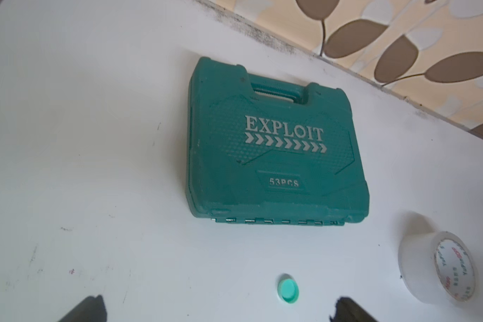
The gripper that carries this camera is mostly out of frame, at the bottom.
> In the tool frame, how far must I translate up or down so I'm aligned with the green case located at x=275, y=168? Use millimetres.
It's 34 millimetres down in the gripper's frame.
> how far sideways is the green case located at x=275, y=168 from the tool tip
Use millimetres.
I'd say 68 millimetres right.
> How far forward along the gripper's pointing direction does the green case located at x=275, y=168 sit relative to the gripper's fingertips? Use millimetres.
Looks like 198 millimetres.
